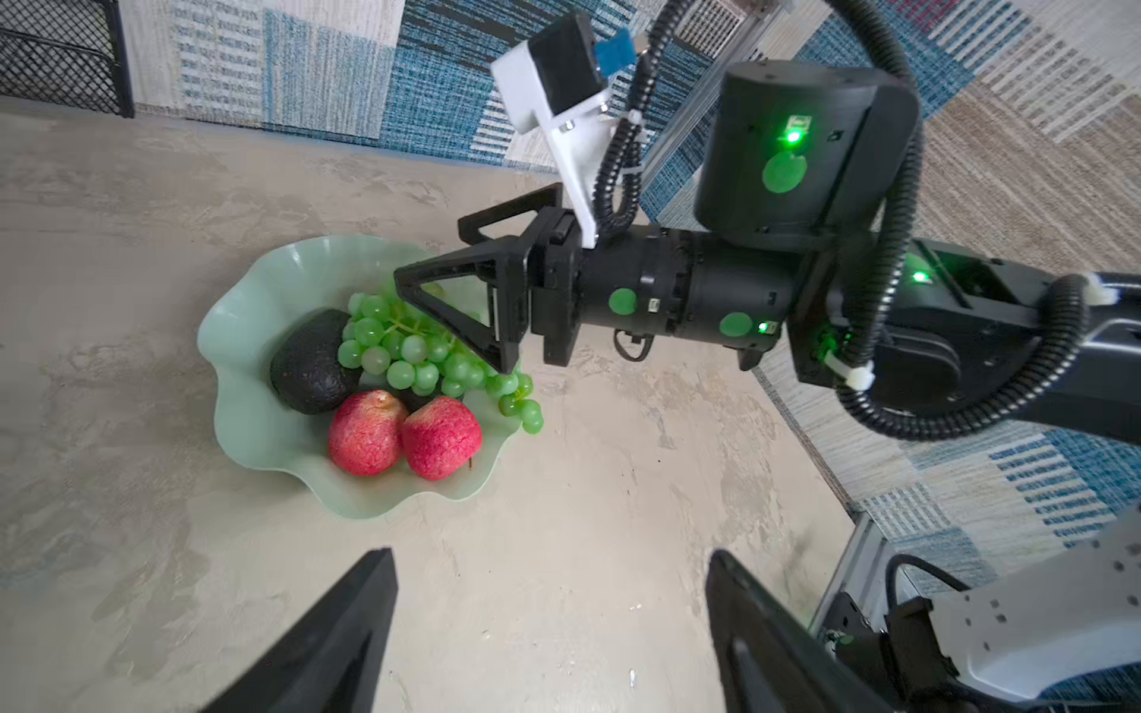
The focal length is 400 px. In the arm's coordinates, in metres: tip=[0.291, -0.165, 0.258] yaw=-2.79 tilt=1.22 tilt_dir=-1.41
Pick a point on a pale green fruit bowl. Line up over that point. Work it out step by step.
Pale green fruit bowl: pixel (303, 278)
Where the gripper would land: (365, 662)
Gap right in the picture ≈ -0.119 m
Gap up in the picture ≈ 0.226 m
Picture right, in the arm's axes = (cos(yaw), sin(yaw)) = (cos(-2.79), sin(-2.79)) = (-0.939, -0.344)
Picture up, in the arm's axes = (-sin(yaw), cos(yaw)) = (0.344, -0.939)
Move = gap right × picture right + gap up × picture up = -0.119 × (-0.939, -0.344) + 0.226 × (0.344, -0.939) = (0.189, -0.171) m
New position = tip + move = (0.291, -0.165) + (0.189, -0.171) = (0.480, -0.336) m
Length of the move = √(0.189² + (-0.171)²) = 0.255 m
Already lined up (within 0.02 m)? 0.255 ≥ 0.02, so no
